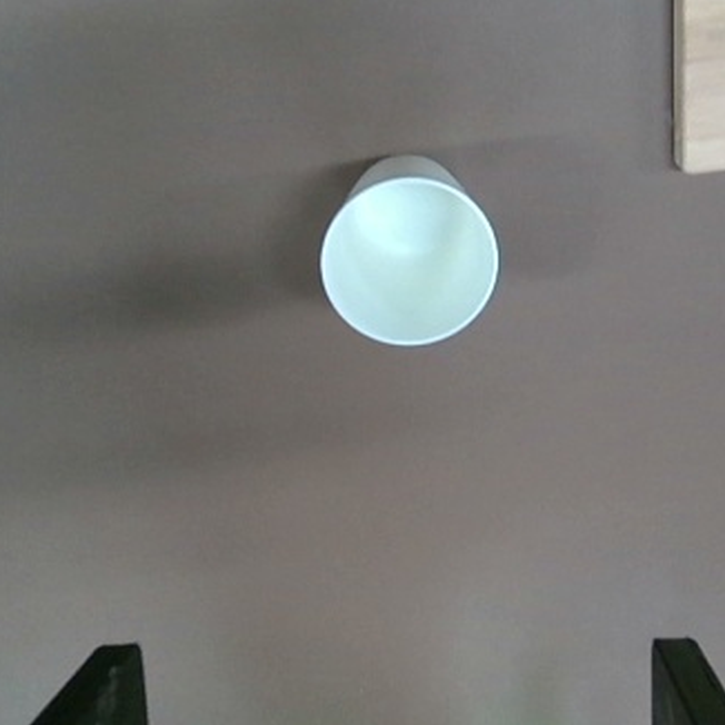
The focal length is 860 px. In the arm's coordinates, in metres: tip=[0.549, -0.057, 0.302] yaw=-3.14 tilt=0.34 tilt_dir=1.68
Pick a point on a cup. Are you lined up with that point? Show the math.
Cup: at (412, 247)
Spot straight below the gripper: (401, 199)
Offset right in the picture ≈ 0.005 m
Offset up in the picture ≈ -0.024 m
Picture right, in the arm's axes = (cos(yaw), sin(yaw)) = (cos(-3.14), sin(-3.14)) = (-1.000, -0.002)
Picture up, in the arm's axes = (-sin(yaw), cos(yaw)) = (0.002, -1.000)
Move = offset right × picture right + offset up × picture up = 0.005 × (-1.000, -0.002) + (-0.024) × (0.002, -1.000) = (-0.005, 0.024) m
Target = tip + move = (0.549, -0.057) + (-0.005, 0.024) = (0.544, -0.033) m
Distance to move = √((-0.005)² + 0.024²) = 0.025 m
Lined up (within 0.02 m)? 0.025 ≥ 0.02, so no
